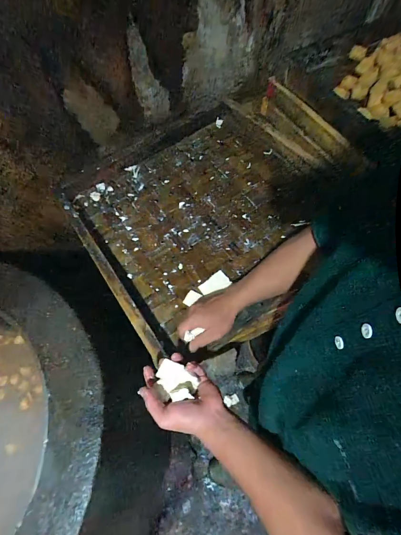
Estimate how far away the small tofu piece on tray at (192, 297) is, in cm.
65.3
